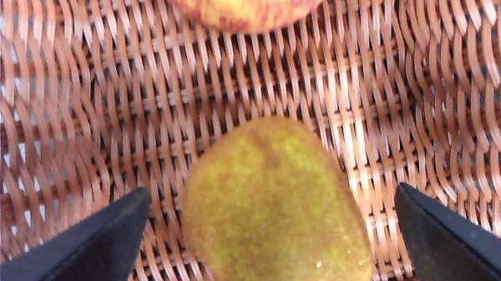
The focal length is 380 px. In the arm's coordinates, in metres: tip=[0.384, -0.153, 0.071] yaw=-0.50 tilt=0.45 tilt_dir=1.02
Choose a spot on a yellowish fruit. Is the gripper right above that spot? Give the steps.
Yellowish fruit: pixel (275, 213)
Where the gripper would land: (276, 195)
Error right in the picture ≈ -0.002 m
Error up in the picture ≈ -0.003 m
Picture right, in the arm's axes = (cos(yaw), sin(yaw)) = (cos(-0.50), sin(-0.50)) = (0.878, -0.479)
Picture up, in the arm's axes = (-sin(yaw), cos(yaw)) = (0.479, 0.878)
Move = error right · picture right + error up · picture up = -0.002 · (0.878, -0.479) + (-0.003) · (0.479, 0.878) = (-0.003, -0.002) m
New position = tip + move = (0.384, -0.153) + (-0.003, -0.002) = (0.381, -0.155) m
Distance to move = √((-0.003)² + (-0.002)²) = 0.004 m
Lined up (within 0.02 m)? 0.004 < 0.02, so yes
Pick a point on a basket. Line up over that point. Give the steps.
Basket: pixel (434, 71)
Where the gripper would land: (276, 195)
Error right in the picture ≈ 0.062 m
Error up in the picture ≈ 0.044 m
Picture right, in the arm's axes = (cos(yaw), sin(yaw)) = (cos(-0.50), sin(-0.50)) = (0.878, -0.479)
Picture up, in the arm's axes = (-sin(yaw), cos(yaw)) = (0.479, 0.878)
Move = error right · picture right + error up · picture up = 0.062 · (0.878, -0.479) + 0.044 · (0.479, 0.878) = (0.076, 0.009) m
New position = tip + move = (0.384, -0.153) + (0.076, 0.009) = (0.460, -0.144) m
Distance to move = √(0.076² + 0.009²) = 0.077 m
Lined up before moving (within 0.02 m)? 0.077 ≥ 0.02, so no
